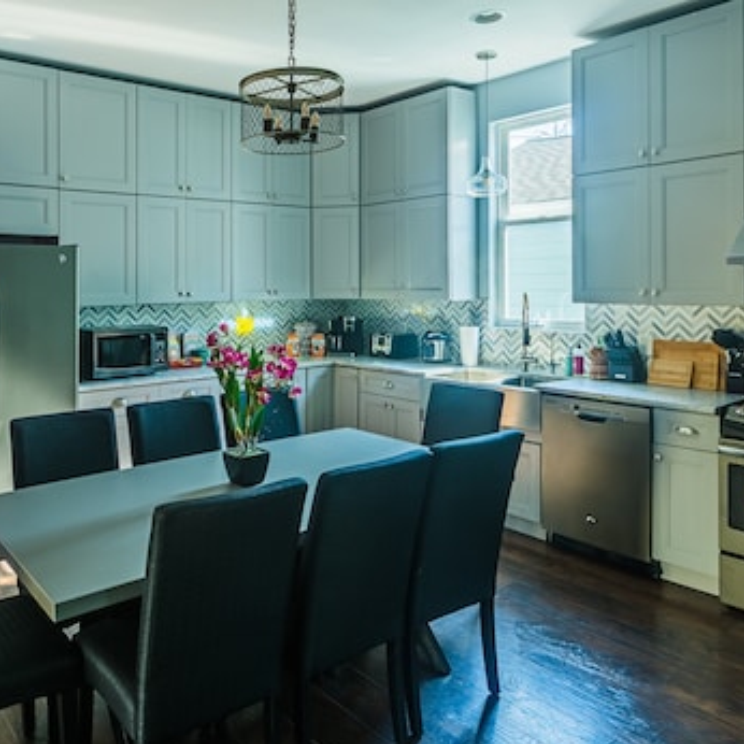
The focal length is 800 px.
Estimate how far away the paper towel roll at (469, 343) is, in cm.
551.0
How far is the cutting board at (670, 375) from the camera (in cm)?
437.3
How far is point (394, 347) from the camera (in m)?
5.980
